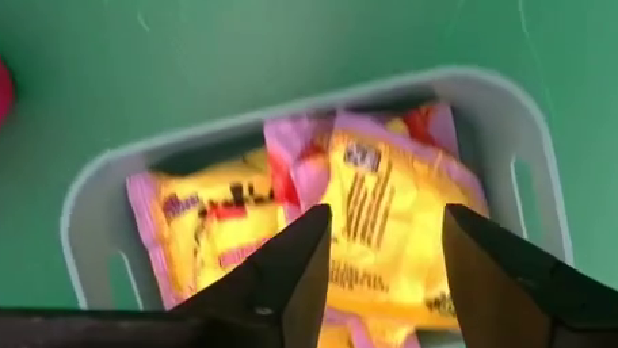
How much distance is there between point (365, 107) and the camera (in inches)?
7.50

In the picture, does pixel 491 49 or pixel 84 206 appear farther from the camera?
pixel 84 206

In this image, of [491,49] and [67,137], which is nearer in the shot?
[491,49]

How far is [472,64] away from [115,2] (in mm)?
157

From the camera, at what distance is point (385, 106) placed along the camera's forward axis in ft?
0.626

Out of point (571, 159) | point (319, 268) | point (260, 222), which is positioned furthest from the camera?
point (571, 159)

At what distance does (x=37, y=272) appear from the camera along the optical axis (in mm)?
216

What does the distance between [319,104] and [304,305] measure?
126mm

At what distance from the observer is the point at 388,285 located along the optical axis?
0.150m

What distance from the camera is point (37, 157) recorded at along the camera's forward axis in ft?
0.673

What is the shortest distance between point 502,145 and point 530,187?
2.6cm

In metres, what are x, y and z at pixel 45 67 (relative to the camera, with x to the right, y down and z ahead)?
(-0.117, -0.048, 0.197)

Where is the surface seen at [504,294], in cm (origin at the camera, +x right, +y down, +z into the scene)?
(3.2, 2.0, 7.1)

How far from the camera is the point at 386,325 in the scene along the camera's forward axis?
0.514 ft

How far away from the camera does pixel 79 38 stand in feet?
0.636

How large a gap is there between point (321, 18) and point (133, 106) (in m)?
0.092

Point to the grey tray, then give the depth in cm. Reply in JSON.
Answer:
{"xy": [98, 192], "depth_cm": 20.7}

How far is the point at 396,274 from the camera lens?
0.149 m
